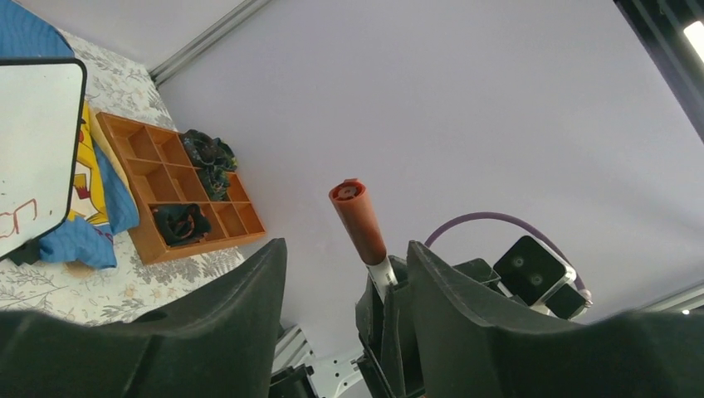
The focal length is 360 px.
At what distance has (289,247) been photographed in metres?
0.883

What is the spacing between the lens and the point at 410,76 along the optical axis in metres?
0.808

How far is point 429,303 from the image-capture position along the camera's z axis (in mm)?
107

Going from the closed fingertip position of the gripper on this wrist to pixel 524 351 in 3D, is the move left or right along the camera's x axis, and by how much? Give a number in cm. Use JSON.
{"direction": "right", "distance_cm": 2.6}

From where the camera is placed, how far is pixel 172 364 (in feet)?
0.174

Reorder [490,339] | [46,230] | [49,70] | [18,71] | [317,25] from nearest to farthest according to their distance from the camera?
[490,339], [18,71], [49,70], [46,230], [317,25]

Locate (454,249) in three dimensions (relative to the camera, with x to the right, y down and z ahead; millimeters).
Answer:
(225, 104, 798)

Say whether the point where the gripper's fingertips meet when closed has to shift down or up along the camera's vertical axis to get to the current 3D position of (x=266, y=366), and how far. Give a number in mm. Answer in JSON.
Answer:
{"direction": "down", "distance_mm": 33}

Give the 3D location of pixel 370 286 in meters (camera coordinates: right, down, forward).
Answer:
(0.008, 0.041, 0.176)

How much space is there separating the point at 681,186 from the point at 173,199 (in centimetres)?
97.0

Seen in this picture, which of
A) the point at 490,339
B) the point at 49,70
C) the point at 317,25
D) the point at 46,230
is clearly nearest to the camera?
the point at 490,339

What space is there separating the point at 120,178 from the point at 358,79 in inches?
20.98

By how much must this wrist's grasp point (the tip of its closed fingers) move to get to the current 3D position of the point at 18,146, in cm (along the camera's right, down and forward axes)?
(-31.1, -7.2, 18.1)

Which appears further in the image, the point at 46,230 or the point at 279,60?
the point at 279,60

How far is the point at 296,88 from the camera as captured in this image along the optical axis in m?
0.866

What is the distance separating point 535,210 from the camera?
0.760 metres

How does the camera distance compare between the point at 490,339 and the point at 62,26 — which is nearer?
the point at 490,339

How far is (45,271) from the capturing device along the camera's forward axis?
422mm

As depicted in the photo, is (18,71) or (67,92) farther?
(67,92)

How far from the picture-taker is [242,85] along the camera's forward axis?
891 mm

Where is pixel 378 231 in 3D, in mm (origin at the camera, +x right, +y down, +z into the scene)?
(9, 11, 133)

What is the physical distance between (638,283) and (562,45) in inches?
20.20

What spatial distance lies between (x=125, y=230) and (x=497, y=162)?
712mm

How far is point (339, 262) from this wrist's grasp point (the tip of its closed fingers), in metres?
0.724

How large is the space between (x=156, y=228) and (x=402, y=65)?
60.4 cm

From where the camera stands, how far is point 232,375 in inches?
3.14

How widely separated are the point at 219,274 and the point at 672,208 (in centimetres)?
91.0
